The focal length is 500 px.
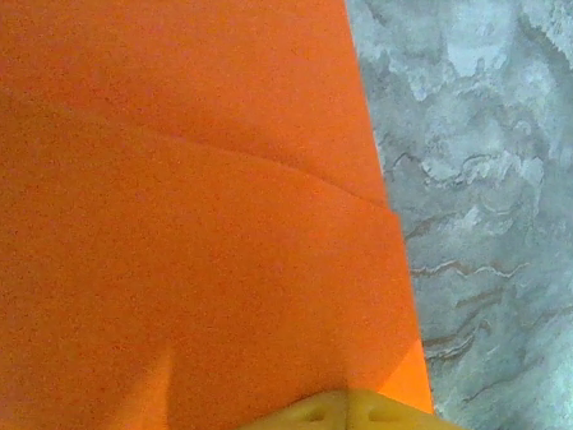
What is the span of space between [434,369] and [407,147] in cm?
5.5

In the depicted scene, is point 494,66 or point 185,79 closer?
point 185,79

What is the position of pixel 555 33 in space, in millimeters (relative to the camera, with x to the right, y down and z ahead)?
(64, -43, 113)

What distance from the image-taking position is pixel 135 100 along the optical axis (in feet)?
0.181

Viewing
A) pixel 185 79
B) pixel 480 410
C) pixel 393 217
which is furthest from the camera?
pixel 480 410

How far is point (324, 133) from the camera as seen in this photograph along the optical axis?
72 millimetres

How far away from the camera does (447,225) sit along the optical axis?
102 mm

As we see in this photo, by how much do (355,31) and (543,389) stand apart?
14.6 centimetres

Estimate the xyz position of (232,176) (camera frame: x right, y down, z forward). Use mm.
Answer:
(-7, -5, 63)

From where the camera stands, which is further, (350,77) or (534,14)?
(534,14)

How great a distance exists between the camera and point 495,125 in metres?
0.105

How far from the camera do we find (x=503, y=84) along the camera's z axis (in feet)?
0.340

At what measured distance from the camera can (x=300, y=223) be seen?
72 millimetres

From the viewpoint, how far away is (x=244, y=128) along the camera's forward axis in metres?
0.064

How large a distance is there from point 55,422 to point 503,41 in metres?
0.101

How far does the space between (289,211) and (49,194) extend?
3.0 centimetres

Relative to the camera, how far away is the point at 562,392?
176 millimetres
